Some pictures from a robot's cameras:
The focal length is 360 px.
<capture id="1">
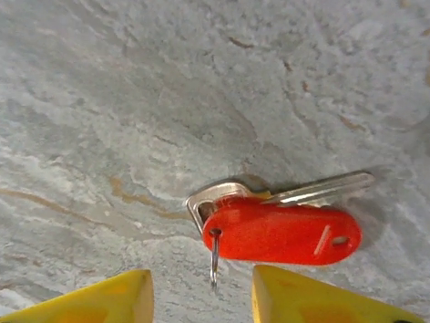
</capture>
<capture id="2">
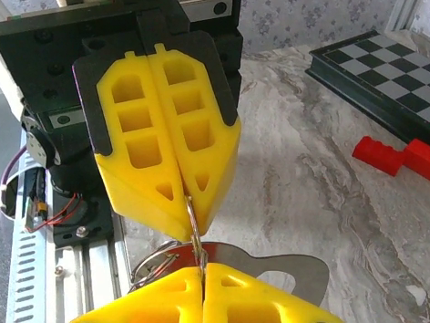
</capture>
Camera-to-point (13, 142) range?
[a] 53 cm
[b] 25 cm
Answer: a
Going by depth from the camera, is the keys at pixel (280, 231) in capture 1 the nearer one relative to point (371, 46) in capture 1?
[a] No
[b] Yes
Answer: a
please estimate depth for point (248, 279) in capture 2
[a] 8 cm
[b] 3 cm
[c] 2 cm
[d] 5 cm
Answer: a
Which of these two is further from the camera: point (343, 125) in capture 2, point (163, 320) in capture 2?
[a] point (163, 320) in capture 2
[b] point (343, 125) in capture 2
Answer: b
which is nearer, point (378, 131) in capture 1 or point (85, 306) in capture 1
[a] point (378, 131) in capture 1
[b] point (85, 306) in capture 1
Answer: b
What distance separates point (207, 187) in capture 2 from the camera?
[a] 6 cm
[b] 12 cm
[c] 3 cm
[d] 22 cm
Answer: b
